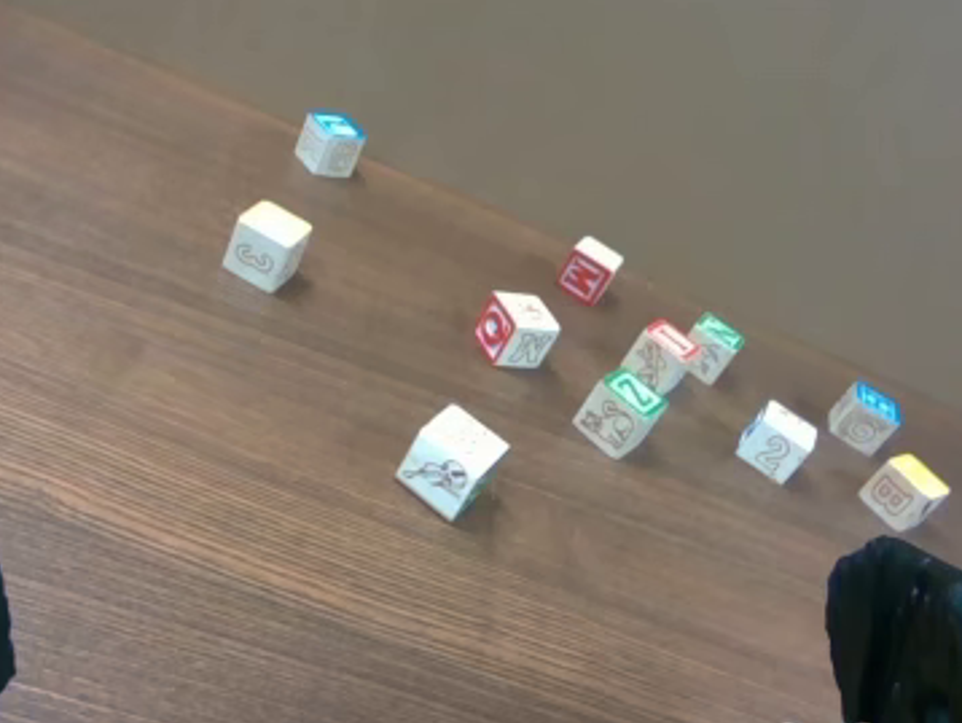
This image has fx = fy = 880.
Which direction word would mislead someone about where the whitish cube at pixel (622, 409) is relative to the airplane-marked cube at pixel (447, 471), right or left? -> Left
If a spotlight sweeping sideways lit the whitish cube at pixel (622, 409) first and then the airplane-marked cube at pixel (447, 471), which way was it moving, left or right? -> Left
